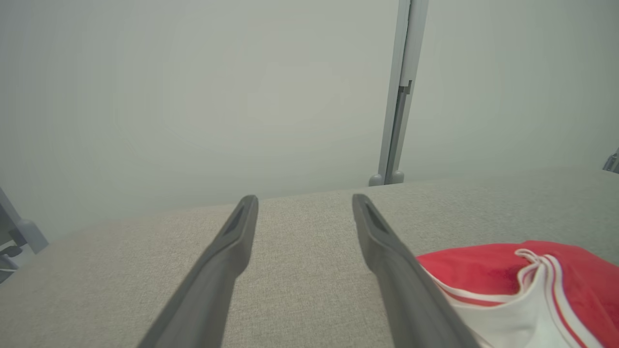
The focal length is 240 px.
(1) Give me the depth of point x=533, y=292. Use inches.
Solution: approx. 6in
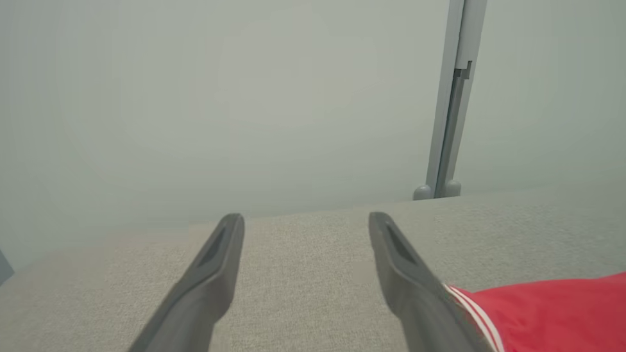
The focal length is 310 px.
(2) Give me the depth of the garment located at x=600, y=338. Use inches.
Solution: approx. 7in
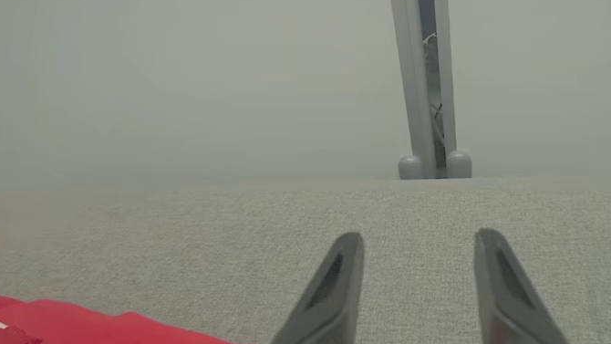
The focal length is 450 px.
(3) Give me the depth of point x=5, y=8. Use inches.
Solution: approx. 30in
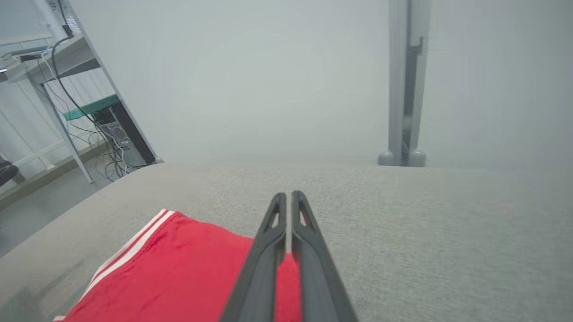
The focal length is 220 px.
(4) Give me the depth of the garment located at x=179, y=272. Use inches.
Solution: approx. 8in
